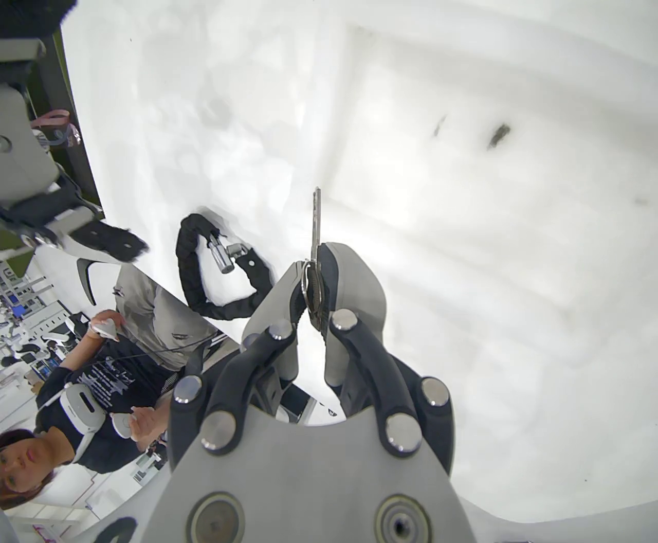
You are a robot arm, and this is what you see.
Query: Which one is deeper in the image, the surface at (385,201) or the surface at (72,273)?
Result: the surface at (72,273)
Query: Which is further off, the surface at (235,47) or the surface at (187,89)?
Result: the surface at (187,89)
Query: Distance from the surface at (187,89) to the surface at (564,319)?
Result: 42.1 cm
